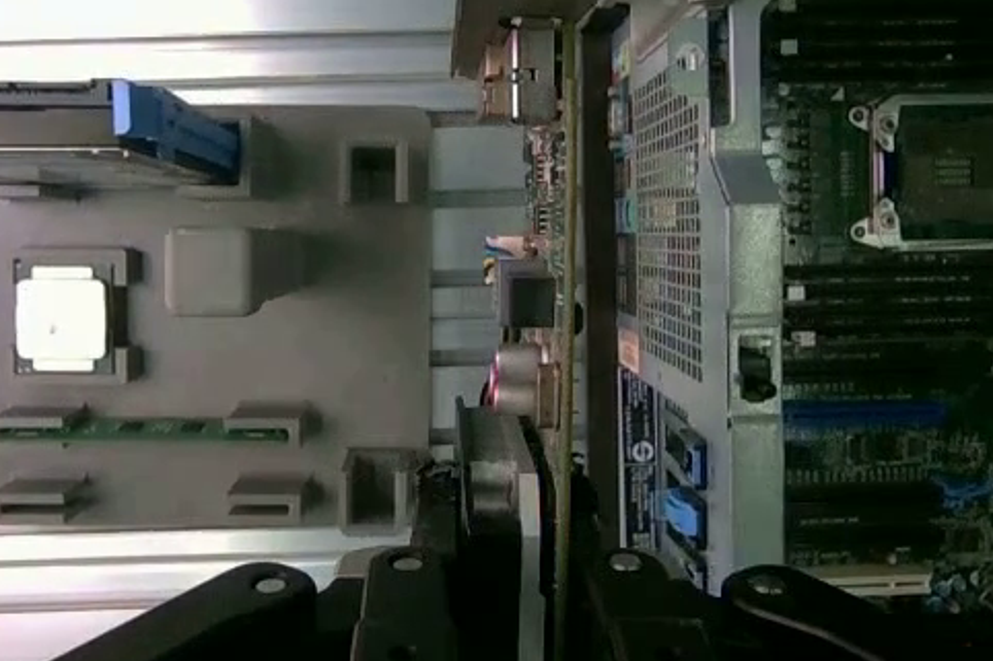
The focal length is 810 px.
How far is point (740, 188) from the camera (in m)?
0.243
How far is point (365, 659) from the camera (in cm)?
8.3
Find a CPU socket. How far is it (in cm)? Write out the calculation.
Pixel: (952, 159)
Edge pixels: (947, 95), (947, 248)
Size in the image = 248 - 95 = 153 px
True size: about 7.4 cm
Distance = focal length * true size / size in the image = 810 * 7.4 / 153 = 39.2 cm
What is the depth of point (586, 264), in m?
0.390
